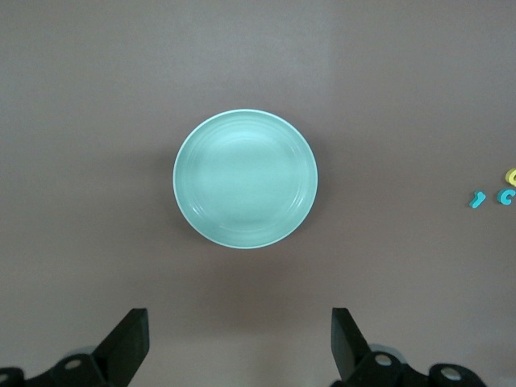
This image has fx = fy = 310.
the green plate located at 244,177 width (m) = 0.197
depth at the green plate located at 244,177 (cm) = 44.9
